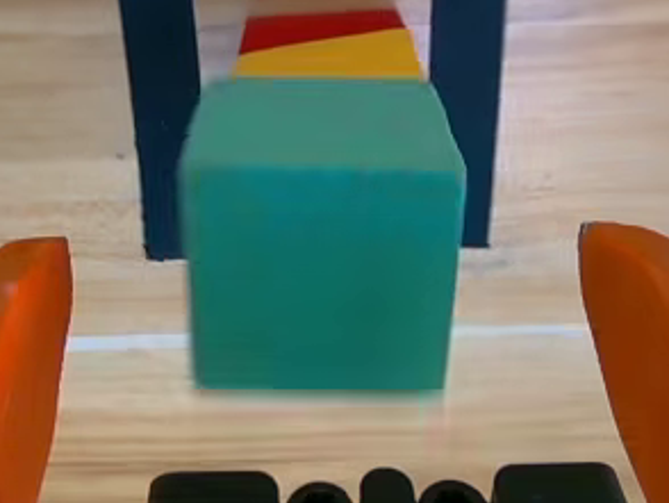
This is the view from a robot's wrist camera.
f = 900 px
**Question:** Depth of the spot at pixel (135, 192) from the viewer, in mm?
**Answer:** About 256 millimeters from the camera.

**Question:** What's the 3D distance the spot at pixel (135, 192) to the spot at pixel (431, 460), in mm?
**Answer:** Looks like 135 millimeters.

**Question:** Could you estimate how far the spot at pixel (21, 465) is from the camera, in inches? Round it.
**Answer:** Close to 4 inches.

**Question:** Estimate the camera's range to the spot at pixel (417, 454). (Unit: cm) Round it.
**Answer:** Somewhere near 31 centimeters.

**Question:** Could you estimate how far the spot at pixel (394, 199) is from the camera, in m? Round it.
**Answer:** The spot at pixel (394, 199) sits about 0.13 meters away.

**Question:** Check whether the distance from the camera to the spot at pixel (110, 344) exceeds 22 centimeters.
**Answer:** yes

